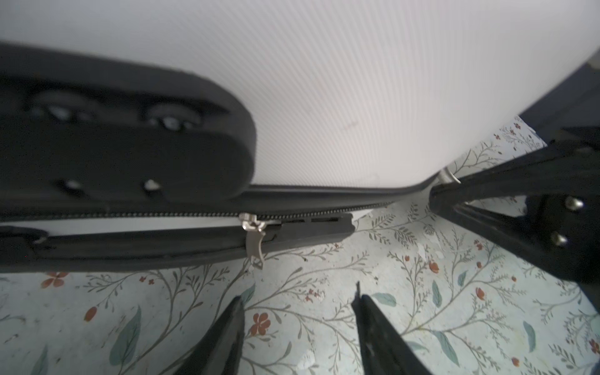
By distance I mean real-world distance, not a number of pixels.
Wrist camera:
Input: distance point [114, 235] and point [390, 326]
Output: 0.13m
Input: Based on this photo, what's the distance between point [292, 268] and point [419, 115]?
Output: 0.16m
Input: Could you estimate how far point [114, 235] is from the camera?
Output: 0.10m
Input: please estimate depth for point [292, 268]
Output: 0.19m
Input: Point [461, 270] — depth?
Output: 0.24m
